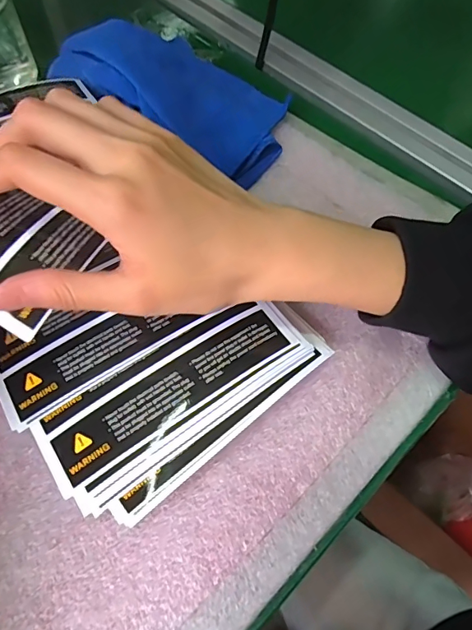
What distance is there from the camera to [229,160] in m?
0.313

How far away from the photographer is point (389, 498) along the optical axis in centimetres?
78.4

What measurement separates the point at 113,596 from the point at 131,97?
1.009 feet

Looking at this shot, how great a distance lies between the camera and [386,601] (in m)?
0.402

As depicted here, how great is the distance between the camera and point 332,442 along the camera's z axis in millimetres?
238

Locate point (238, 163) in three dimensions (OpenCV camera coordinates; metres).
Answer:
(0.002, -0.104, 0.314)

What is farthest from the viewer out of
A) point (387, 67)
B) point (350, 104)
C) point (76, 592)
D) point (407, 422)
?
point (387, 67)

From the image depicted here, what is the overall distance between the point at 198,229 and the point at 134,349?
0.241 feet

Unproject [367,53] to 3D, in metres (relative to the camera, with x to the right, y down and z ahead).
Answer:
(0.285, -0.567, 0.998)

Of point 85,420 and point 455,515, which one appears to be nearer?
point 85,420

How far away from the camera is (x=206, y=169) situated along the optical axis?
207 millimetres

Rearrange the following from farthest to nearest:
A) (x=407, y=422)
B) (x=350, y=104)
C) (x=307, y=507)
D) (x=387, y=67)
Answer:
(x=387, y=67), (x=350, y=104), (x=407, y=422), (x=307, y=507)

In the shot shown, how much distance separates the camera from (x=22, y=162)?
0.170 m

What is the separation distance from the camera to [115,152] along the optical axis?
178mm

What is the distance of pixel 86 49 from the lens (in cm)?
33.2

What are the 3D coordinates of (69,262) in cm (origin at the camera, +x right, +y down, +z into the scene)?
(-7.4, -2.3, 20.3)

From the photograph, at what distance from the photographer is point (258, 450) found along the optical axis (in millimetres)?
232

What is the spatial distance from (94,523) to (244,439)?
82 mm

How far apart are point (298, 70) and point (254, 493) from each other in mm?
353

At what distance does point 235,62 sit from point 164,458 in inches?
14.08

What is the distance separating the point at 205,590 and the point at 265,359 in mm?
107

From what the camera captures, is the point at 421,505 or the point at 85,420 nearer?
the point at 85,420

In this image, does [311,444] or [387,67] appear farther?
[387,67]
